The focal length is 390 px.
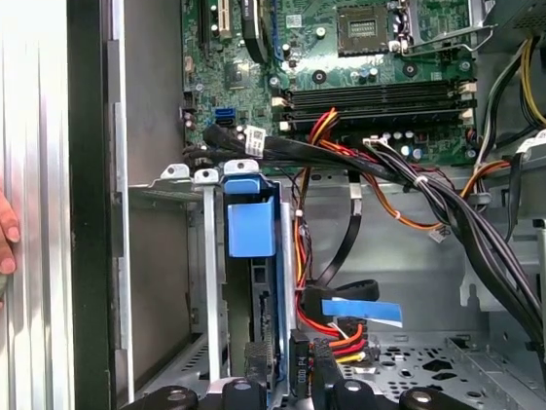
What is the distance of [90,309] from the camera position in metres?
0.179

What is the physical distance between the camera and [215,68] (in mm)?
339

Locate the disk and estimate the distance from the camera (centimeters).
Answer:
(249, 227), 18.9 centimeters

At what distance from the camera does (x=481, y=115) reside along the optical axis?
1.048ft

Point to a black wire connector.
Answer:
[298,364]

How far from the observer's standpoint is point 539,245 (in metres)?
0.175

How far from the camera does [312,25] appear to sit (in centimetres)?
33.1

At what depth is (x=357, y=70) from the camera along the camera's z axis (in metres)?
0.326

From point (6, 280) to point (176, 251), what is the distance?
19.4 centimetres

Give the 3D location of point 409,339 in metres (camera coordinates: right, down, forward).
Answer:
(0.115, 0.114, 0.327)

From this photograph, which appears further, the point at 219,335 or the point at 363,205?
the point at 363,205

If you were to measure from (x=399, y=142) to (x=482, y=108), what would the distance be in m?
0.076

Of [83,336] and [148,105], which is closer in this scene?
[83,336]

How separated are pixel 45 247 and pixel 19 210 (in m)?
0.045

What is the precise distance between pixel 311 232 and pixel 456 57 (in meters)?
0.186

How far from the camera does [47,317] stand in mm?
370

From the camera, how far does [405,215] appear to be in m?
0.331

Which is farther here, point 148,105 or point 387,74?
point 387,74

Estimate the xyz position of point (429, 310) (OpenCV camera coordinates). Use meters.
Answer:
(0.133, 0.089, 0.328)
